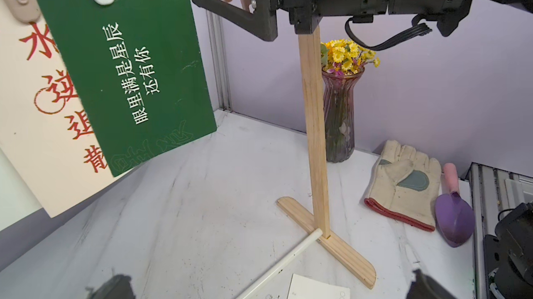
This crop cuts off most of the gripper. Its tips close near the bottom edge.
the 3d offset from hand to the green card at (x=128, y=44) in hand frame
Use centimetres. -> 10.6 cm to the left, 5.0 cm up, 14.5 cm forward.
Let me know the depth of the white rod at (x=316, y=234). Use centimetres. -> 50.9 cm.
Do I correct left or right to get aligned with the white rod at (x=316, y=234)? -> Right.
